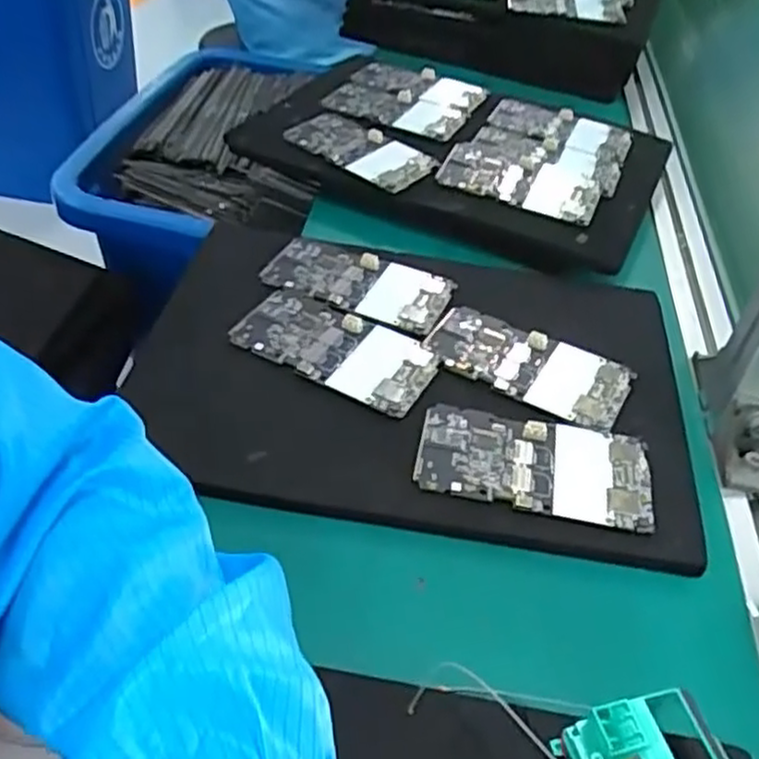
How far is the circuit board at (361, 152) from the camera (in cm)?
64.0
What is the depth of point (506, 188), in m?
0.615
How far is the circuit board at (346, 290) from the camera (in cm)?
53.5
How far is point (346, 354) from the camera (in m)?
0.477
